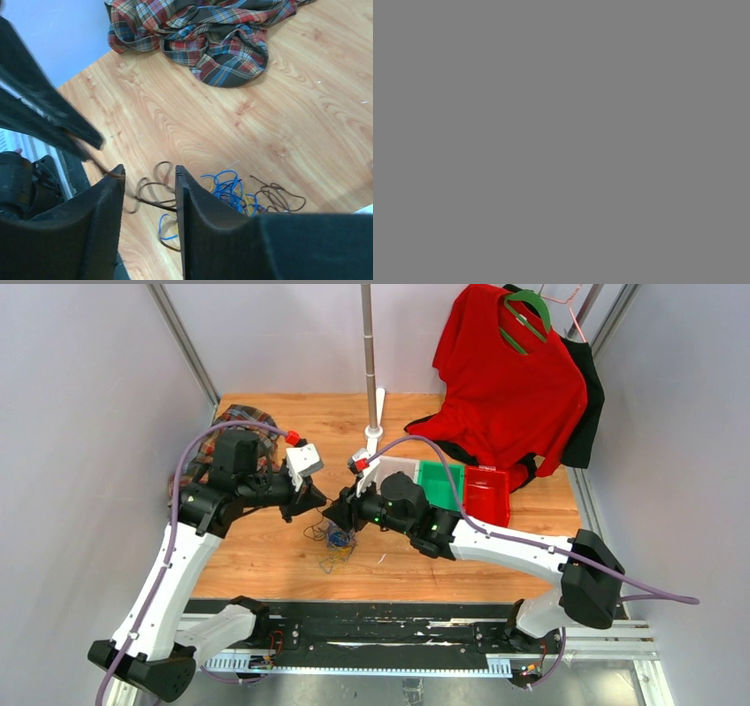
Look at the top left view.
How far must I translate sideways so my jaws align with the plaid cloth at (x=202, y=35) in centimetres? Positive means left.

-8

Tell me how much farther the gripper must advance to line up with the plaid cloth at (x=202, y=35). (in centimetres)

34

